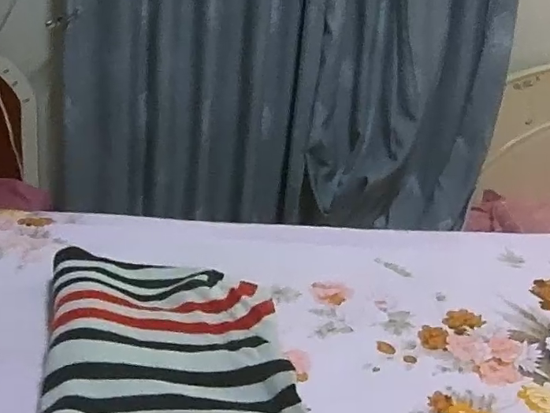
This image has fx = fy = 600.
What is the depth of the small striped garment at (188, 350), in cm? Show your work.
Real size ≈ 19.8 cm
Opposite edges: (44, 350), (283, 350)
Apparent size = 283 - 44 = 239 px
Depth = focal length · real size / apparent size = 600 · 19.8 / 239 = 49.7 cm
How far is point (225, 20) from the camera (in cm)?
164.0
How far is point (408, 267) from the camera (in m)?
0.771
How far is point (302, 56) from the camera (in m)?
1.669
